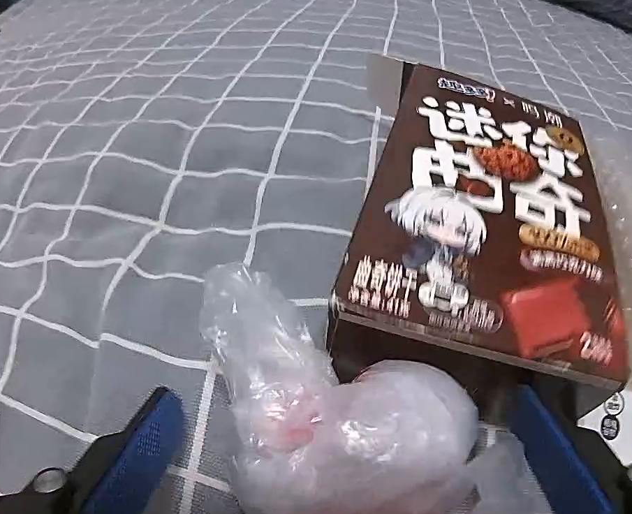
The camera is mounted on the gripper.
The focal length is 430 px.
Does the surface at (279, 146) sit beyond the 30 cm mark from the camera? no
The surface at (273, 8) and the surface at (33, 188): which of them is farther from the lens? Use a full sentence. In this photo, of the surface at (273, 8) and the surface at (33, 188), the more distant one is the surface at (273, 8).
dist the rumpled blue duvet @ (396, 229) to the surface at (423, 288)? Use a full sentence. I can't spot any rumpled blue duvet.
Give the pixel coordinates of the crumpled plastic bag. (350, 467)
